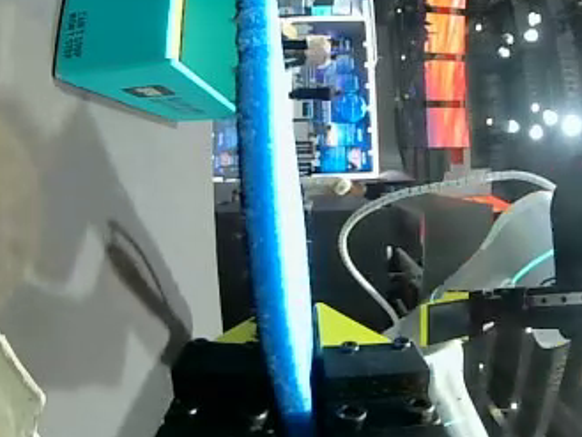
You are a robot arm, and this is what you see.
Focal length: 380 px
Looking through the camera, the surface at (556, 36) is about 431.6 cm away.
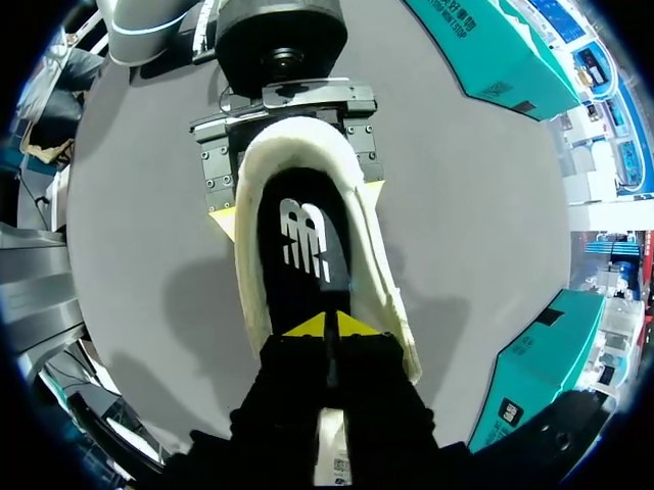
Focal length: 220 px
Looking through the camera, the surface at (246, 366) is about 17.6 cm away.
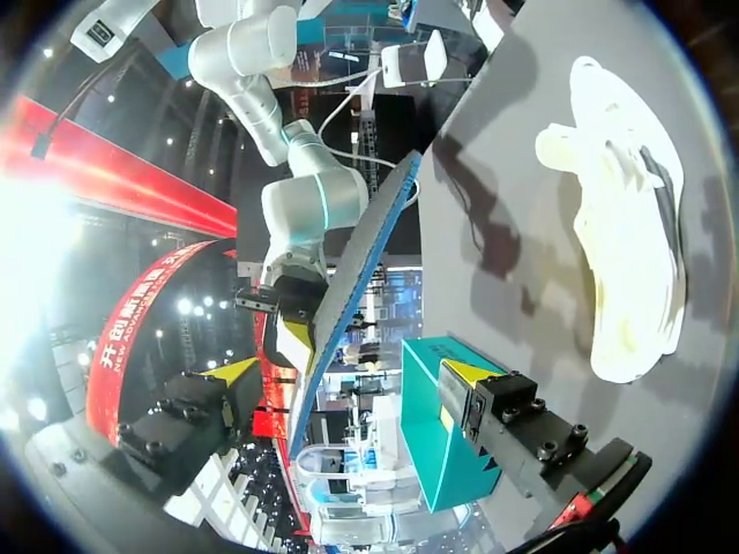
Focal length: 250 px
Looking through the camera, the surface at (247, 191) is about 231.3 cm away.
